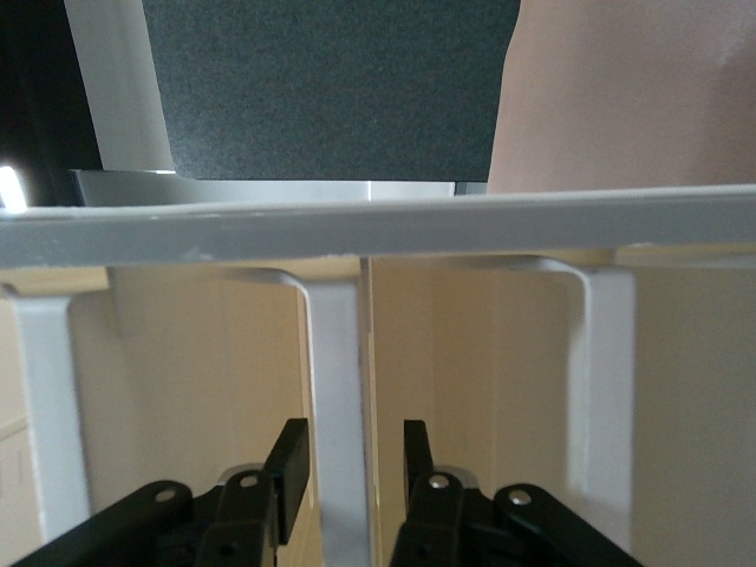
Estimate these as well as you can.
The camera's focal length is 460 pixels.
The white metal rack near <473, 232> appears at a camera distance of 99 millimeters.
